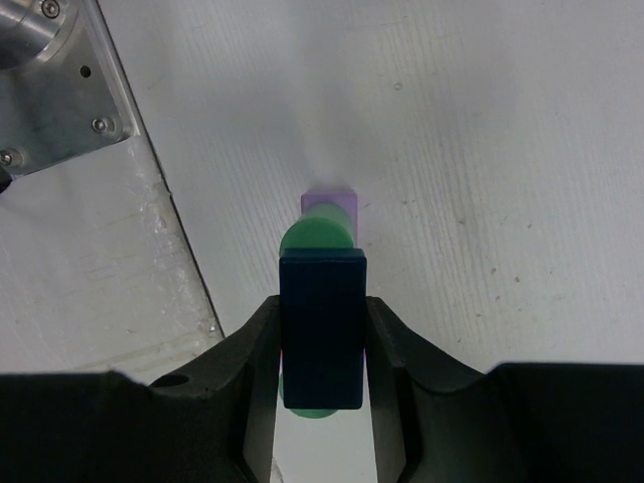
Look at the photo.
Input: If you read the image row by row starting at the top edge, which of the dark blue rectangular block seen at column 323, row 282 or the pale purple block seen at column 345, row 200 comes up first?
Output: the pale purple block
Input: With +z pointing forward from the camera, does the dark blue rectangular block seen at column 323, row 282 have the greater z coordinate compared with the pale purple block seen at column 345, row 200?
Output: no
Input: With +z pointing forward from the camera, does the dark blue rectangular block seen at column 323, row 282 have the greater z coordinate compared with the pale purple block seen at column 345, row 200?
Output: no
